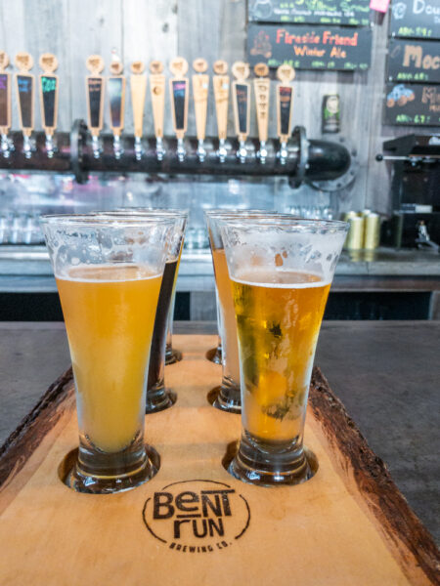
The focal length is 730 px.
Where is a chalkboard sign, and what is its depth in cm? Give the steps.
Position in the image: (310, 47)
Edge pixels: (247, 43), (371, 50)
Span in the image = √((371 − 247)² + (50 − 43)²) = 124 px
Real span ≈ 49.9 cm
Distance from the camera = focal length × real span / span in the image = 730 × 49.9 / 124 = 293.8 cm
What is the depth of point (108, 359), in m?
1.008
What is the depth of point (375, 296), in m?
2.623
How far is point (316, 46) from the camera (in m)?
2.955
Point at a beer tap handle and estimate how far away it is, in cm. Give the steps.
Position in the image: (116, 102)
Edge pixels: (113, 50), (117, 159)
Span in the image = √((117 − 113)² + (159 − 50)²) = 109 px
Real span ≈ 38.9 cm
Distance from the camera = focal length × real span / span in the image = 730 × 38.9 / 109 = 260.5 cm
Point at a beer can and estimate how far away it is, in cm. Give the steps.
Position in the image: (330, 113)
Edge pixels: (330, 132), (331, 94)
Span in the image = √((331 − 330)² + (132 − 94)²) = 38 px
Real span ≈ 15.5 cm
Distance from the camera = focal length × real span / span in the image = 730 × 15.5 / 38 = 297.8 cm
